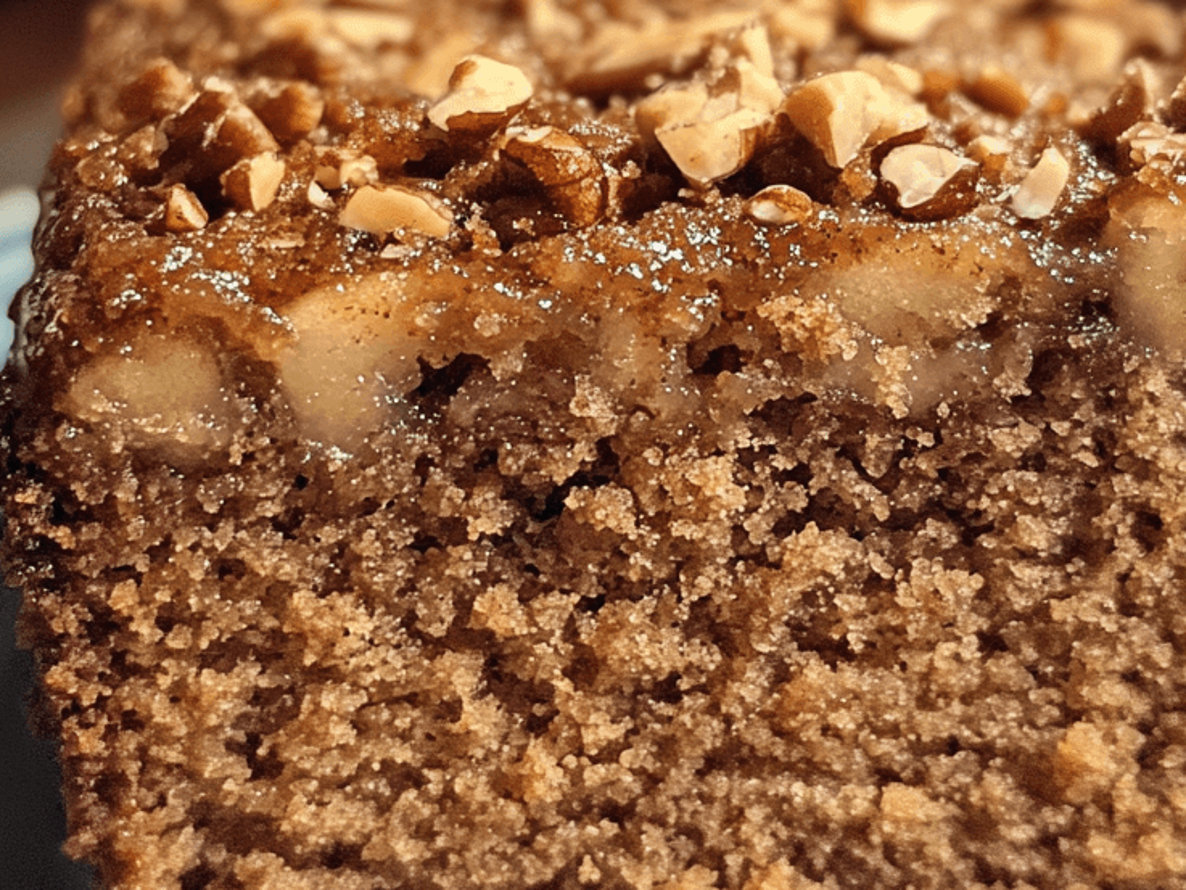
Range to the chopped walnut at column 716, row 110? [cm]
Around 17.5 centimeters.
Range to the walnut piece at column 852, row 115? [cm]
Around 17.3 centimeters.
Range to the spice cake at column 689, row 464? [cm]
Around 17.2 centimeters.
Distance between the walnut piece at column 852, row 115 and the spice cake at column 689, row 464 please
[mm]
roughly 26 millimeters
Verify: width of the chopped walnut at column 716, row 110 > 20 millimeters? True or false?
False.
